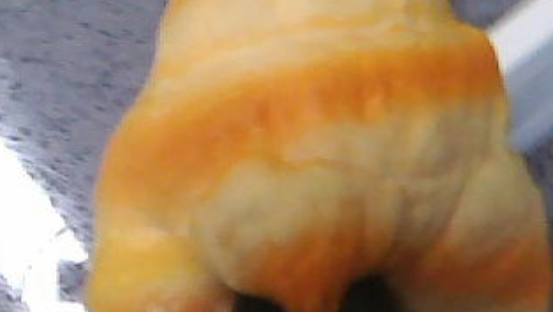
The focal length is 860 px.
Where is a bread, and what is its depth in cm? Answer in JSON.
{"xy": [310, 143], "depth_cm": 11.4}
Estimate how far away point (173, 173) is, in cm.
11.8
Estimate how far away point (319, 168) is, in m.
0.113
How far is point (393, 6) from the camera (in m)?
0.125
